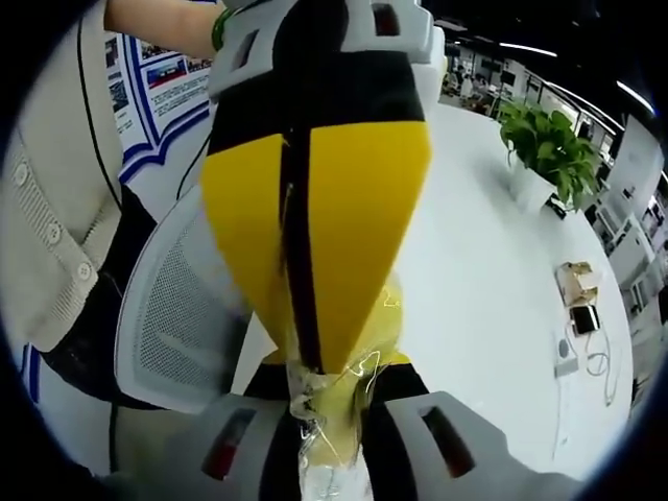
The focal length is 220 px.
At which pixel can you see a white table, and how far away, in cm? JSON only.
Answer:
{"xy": [491, 261], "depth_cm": 36.8}

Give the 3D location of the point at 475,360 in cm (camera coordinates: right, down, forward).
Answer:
(21.4, 17.3, 25.3)

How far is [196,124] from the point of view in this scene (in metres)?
1.33

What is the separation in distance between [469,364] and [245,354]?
33.3 cm

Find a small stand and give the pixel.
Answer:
[579, 297]

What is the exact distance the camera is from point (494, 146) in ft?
2.56

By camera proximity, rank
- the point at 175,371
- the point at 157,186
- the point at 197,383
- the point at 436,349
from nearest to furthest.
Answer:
the point at 175,371, the point at 197,383, the point at 436,349, the point at 157,186

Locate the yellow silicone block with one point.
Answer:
[350, 402]

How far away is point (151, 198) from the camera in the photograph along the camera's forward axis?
1.01 m

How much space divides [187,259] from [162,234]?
0.06m

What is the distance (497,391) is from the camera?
0.21 meters

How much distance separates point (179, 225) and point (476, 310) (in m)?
0.49

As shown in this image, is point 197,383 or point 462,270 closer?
point 197,383

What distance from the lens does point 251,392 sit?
2.58 inches

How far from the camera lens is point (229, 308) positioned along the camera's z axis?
32.4cm

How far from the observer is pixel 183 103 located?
1109 mm

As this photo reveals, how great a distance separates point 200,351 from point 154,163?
4.850ft

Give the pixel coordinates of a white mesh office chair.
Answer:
(172,313)

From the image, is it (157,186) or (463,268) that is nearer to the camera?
(463,268)

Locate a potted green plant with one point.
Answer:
(548, 141)

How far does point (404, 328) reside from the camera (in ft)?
0.98

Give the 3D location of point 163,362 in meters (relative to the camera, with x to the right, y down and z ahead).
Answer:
(-0.208, 0.139, 0.177)
